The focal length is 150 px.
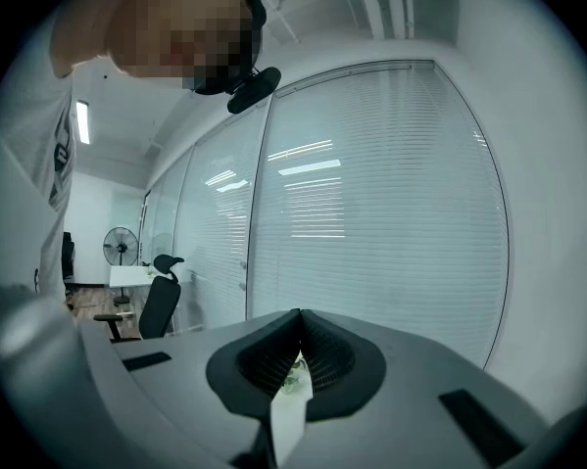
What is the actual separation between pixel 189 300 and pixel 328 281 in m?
1.24

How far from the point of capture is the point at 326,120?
641 millimetres

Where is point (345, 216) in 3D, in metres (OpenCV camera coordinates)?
(0.201, -0.069, 0.553)

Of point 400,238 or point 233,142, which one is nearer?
point 400,238

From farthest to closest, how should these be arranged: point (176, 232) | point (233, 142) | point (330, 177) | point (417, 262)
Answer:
point (176, 232), point (233, 142), point (330, 177), point (417, 262)

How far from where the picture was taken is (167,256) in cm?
101.8

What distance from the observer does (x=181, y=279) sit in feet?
3.93

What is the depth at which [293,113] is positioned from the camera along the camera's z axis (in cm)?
76.1

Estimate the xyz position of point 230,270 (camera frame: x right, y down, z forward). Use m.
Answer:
(-0.374, 0.215, 0.837)

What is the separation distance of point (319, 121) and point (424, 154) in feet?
1.72

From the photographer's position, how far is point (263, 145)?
83.7 cm

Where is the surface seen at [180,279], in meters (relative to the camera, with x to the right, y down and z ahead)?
(-1.086, 0.430, 1.208)

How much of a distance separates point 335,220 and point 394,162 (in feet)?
1.10

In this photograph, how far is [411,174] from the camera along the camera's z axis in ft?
1.45

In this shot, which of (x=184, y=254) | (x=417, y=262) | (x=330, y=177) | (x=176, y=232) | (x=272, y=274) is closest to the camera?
(x=417, y=262)

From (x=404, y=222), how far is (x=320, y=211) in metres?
0.32

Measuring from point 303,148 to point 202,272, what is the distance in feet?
3.53

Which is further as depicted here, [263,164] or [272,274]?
[263,164]

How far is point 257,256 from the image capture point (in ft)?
2.44

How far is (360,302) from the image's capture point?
0.48 m

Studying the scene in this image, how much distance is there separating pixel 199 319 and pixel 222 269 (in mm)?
578

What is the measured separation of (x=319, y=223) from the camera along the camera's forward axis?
0.60 m

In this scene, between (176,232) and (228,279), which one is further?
(176,232)
